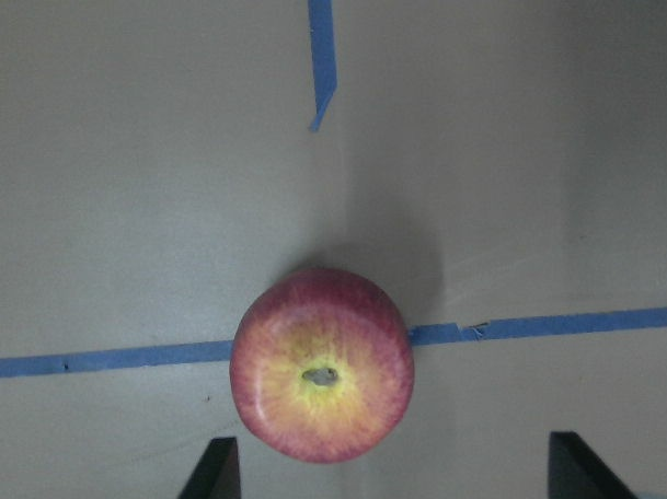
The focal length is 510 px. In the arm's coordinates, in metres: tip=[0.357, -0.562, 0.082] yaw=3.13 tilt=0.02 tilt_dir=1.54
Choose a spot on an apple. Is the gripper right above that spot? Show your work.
Apple: at (323, 366)
Where the gripper would land: (385, 412)
Offset right in the picture ≈ -0.022 m
Offset up in the picture ≈ 0.018 m
Picture right, in the arm's axes = (cos(yaw), sin(yaw)) = (cos(3.13), sin(3.13)) = (-1.000, 0.012)
Picture up, in the arm's axes = (-sin(yaw), cos(yaw)) = (-0.012, -1.000)
Move = offset right · picture right + offset up · picture up = -0.022 · (-1.000, 0.012) + 0.018 · (-0.012, -1.000) = (0.022, -0.018) m
New position = tip + move = (0.357, -0.562) + (0.022, -0.018) = (0.379, -0.580) m
Distance to move = √(0.022² + (-0.018)²) = 0.028 m
Lined up (within 0.02 m)? 0.028 ≥ 0.02, so no
